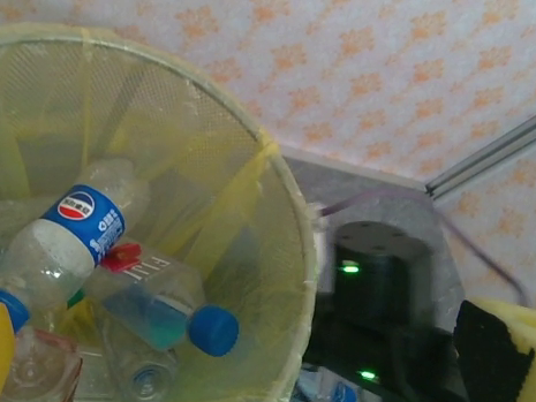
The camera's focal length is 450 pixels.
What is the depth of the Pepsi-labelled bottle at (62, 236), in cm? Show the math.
Real size ≈ 5.3 cm
Edges: (43, 217), (93, 267)
Size in pixels = √((93 − 43)² + (267 − 217)²) = 71 px
Distance = focal length × real size / size in pixels = 450 × 5.3 / 71 = 33.6 cm
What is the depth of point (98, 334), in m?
0.382
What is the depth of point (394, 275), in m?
0.307
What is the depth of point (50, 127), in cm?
33.0
